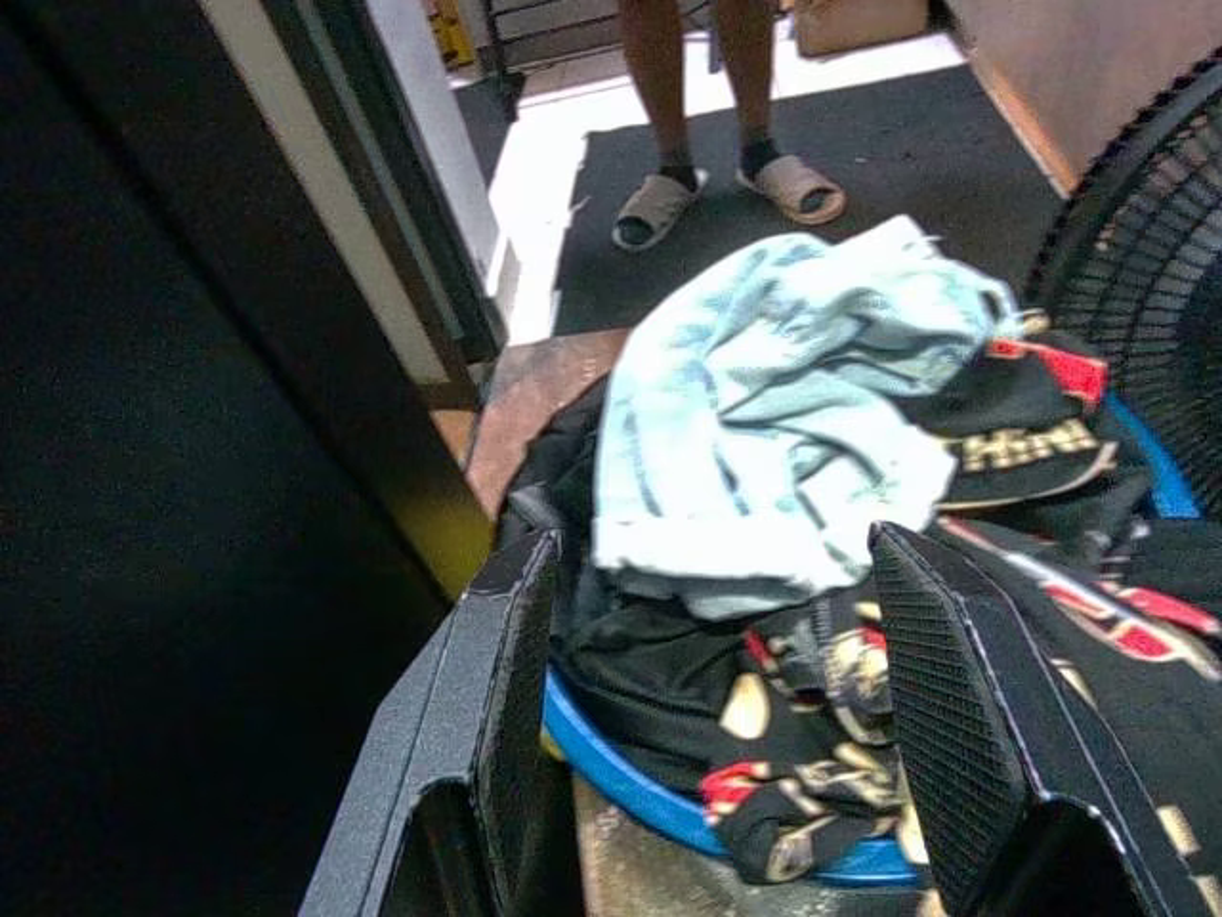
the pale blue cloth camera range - 13.8 inches
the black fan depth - 16.4 inches
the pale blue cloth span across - 6.5 inches
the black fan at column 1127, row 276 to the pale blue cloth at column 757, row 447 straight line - 9.5 inches
